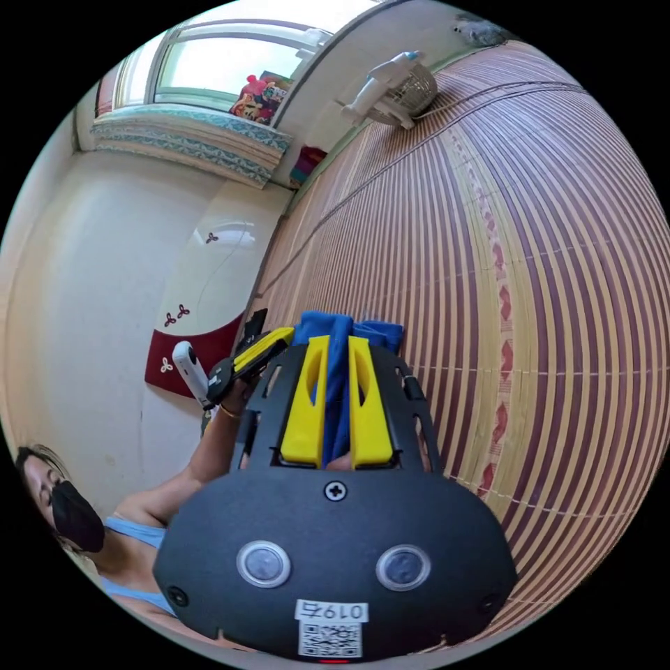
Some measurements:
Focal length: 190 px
**Taking 300 centimetres as the threshold, is pixel [167, 382] beyond it from the camera?**
no

**Can you tell how far pixel [190, 434] is from the camera?**
around 111.2 centimetres

**Find the distance between pixel [167, 382] and pixel [190, 434].**
around 41.9 centimetres

**which one closer to camera, pixel [169, 292] or pixel [507, 353]?**
pixel [507, 353]

**How far away from the viewer does pixel [310, 455] sit?**
around 6.0 centimetres

**Work out how far pixel [301, 449] is from the camera's viewpoint.**
around 6.2 centimetres

**What depth would a depth sensor at the camera report for pixel [392, 242]?**
around 26.2 centimetres

